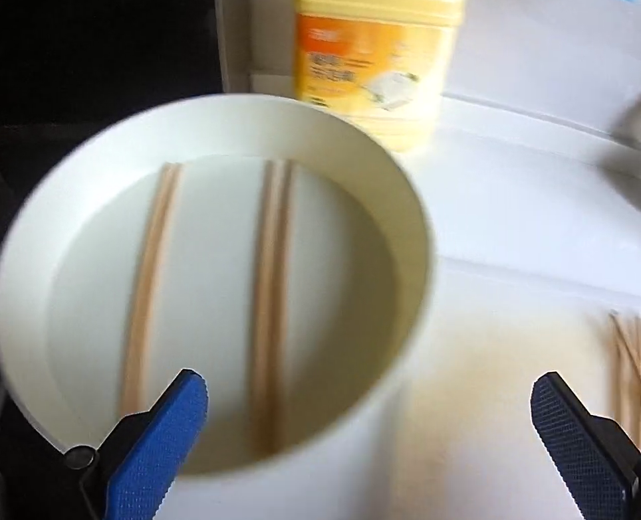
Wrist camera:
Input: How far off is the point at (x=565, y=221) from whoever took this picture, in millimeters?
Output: 347
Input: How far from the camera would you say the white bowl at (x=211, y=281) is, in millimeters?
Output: 274
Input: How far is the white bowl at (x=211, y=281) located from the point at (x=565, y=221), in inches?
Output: 12.9
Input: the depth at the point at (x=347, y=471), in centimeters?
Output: 21.9
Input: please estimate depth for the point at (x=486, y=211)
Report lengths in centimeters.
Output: 35.1
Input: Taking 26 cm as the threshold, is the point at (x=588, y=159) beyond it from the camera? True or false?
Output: true
